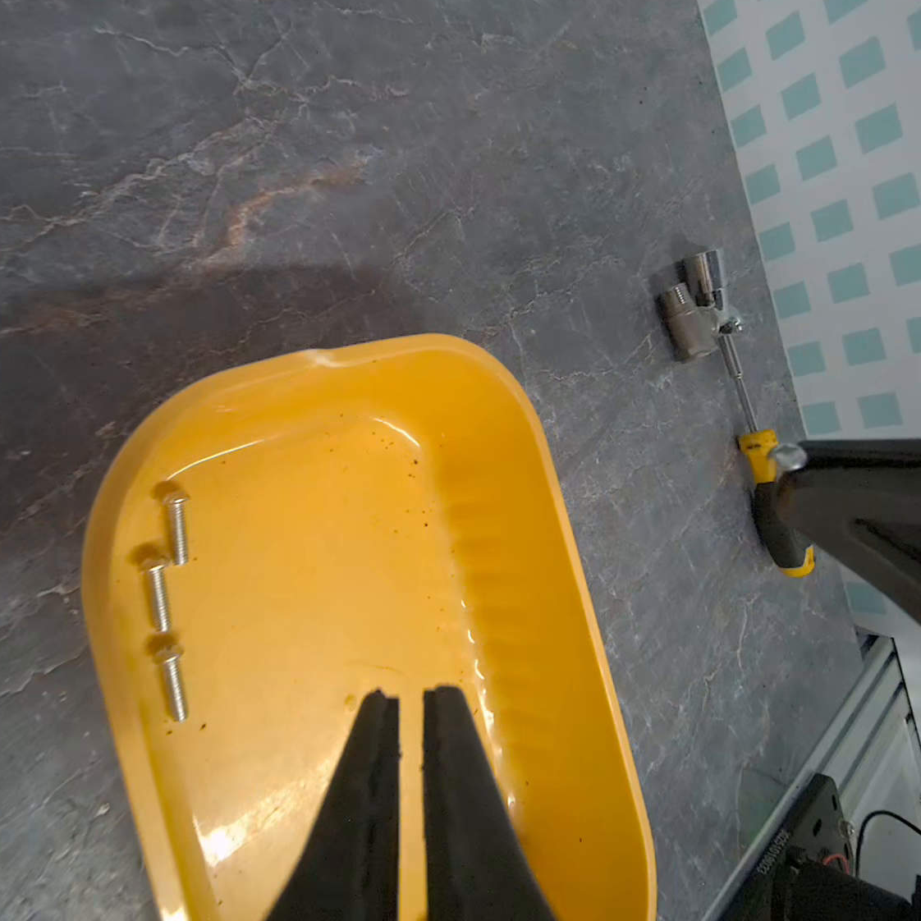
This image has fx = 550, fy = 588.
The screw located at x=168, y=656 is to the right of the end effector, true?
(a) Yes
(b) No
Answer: b
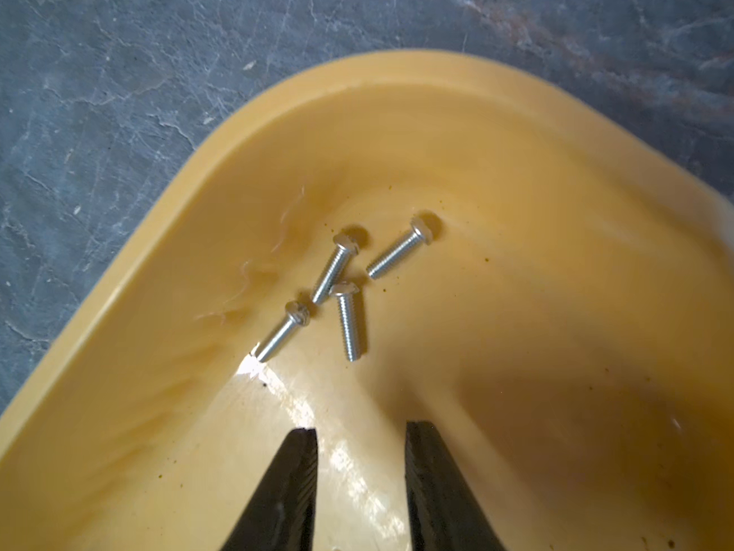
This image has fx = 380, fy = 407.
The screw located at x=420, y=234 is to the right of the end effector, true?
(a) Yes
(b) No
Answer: a
